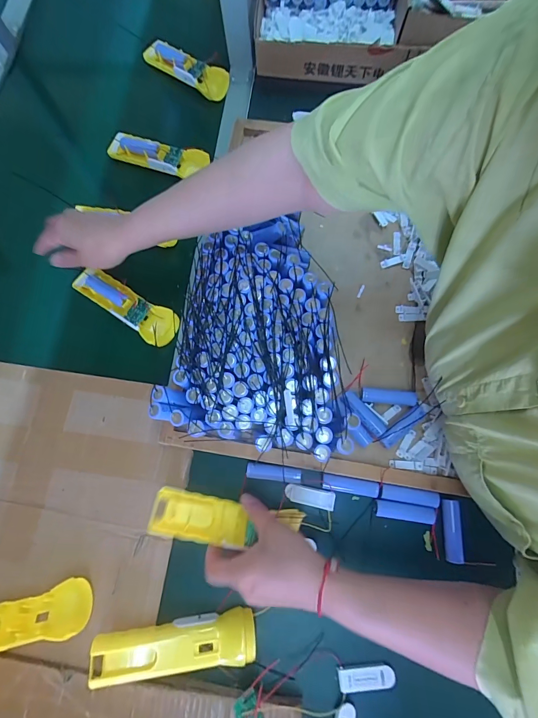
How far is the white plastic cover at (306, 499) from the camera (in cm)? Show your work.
Endpoints: (284, 492), (334, 502)
Real span ≈ 6.1 cm
Apparent span = √((334 − 284)² + (502 − 492)²) = 51 px
Focal length ≈ 340 px
Distance from the camera = focal length × real span ÷ apparent span = 340 × 6.1 ÷ 51 = 40.7 cm
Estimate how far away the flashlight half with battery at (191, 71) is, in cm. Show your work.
Endpoints: (148, 46), (227, 93)
Real span ≈ 15.0 cm
Apparent span = √((227 − 148)² + (93 − 46)²) = 92 px
Distance from the camera = focal length × real span ÷ apparent span = 340 × 15.0 ÷ 92 = 55.4 cm
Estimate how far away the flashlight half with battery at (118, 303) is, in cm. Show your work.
Endpoints: (83, 271), (174, 338)
Real span ≈ 15.4 cm
Apparent span = √((174 − 83)² + (338 − 271)²) = 113 px
Distance from the camera = focal length × real span ÷ apparent span = 340 × 15.4 ÷ 113 = 46.3 cm
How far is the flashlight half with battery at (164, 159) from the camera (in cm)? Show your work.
Endpoints: (108, 146), (204, 167)
Real span ≈ 15.1 cm
Apparent span = √((204 − 108)² + (167 − 146)²) = 98 px
Distance from the camera = focal length × real span ÷ apparent span = 340 × 15.1 ÷ 98 = 52.4 cm
